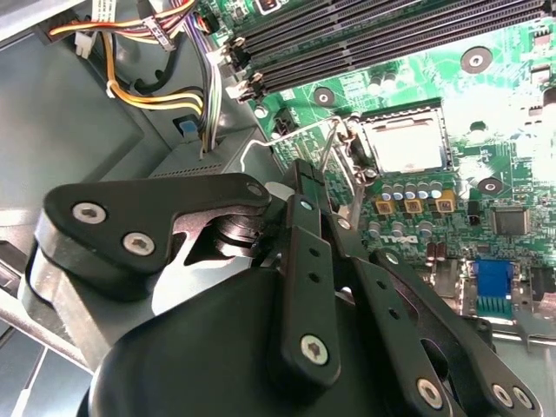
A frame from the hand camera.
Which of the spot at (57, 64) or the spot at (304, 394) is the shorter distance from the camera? The spot at (304, 394).
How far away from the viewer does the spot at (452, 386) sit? About 3.4 inches.
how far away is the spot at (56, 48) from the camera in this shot About 8.8 inches.
